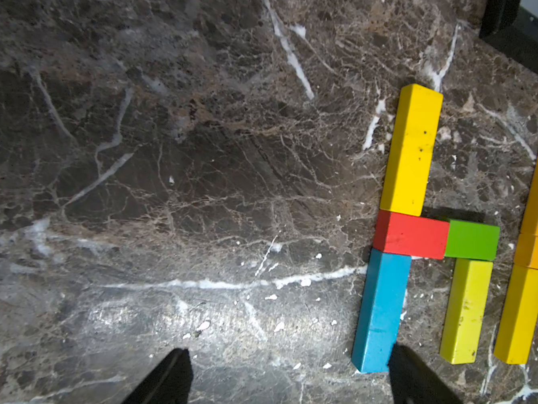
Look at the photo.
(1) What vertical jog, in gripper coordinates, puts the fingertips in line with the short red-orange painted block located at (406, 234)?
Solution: In the gripper's own frame, the vertical correction needed to align with the short red-orange painted block located at (406, 234) is 2.5 cm down.
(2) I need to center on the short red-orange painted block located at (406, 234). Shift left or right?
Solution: I'd say right.
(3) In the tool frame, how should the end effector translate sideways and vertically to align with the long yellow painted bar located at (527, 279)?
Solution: To center the long yellow painted bar located at (527, 279) on the tool axis, the gripper moves 23.2 cm right and 9.0 cm down.
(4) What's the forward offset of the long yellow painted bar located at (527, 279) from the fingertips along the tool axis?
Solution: The long yellow painted bar located at (527, 279): 14.0 cm.
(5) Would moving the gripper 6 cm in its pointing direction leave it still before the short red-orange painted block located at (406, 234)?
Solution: yes
